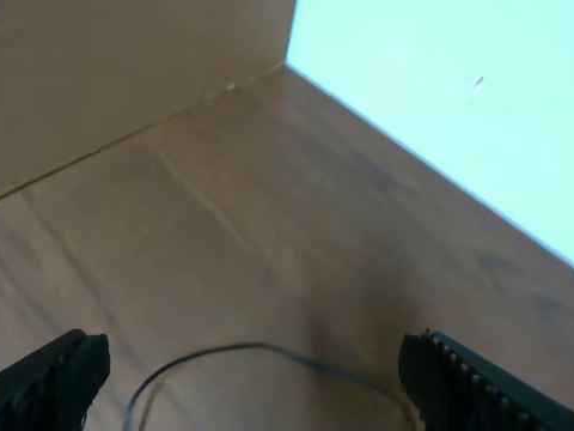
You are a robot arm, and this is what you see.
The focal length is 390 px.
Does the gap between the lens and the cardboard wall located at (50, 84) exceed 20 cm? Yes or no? Yes.
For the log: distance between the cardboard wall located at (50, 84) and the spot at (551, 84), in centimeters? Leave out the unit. 62.9
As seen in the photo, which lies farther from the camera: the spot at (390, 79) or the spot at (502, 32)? spot at (390, 79)
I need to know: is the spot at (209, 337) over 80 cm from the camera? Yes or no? No.
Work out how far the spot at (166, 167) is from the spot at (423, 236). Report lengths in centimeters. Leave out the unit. 40.3
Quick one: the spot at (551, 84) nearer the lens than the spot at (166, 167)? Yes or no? Yes.
